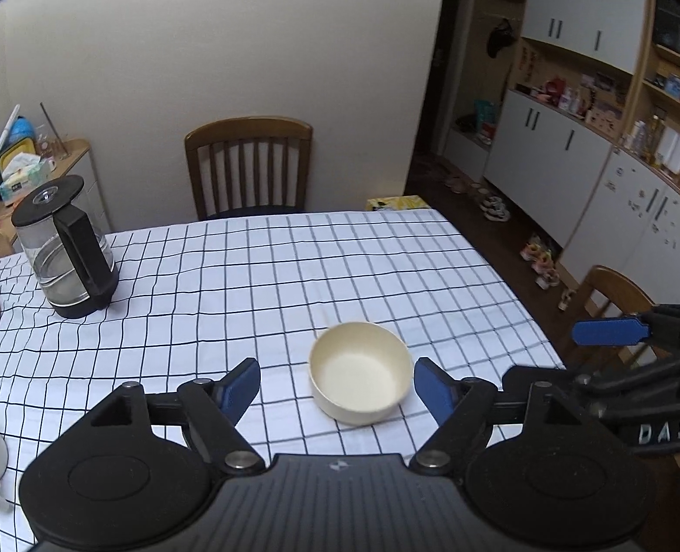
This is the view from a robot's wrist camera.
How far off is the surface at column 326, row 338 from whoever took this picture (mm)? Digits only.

359

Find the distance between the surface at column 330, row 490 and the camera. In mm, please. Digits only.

49

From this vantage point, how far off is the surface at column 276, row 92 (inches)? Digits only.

39.0

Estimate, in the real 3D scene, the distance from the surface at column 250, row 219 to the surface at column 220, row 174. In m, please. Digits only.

0.646

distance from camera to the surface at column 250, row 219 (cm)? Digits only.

59.7

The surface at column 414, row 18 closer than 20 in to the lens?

No.

